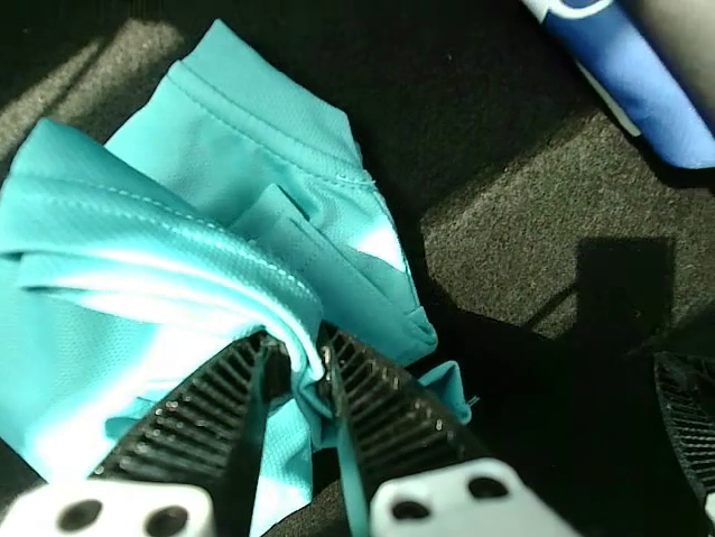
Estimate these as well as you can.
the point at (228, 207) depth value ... 160 millimeters
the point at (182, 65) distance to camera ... 160 millimeters
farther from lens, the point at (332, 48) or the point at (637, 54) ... the point at (332, 48)
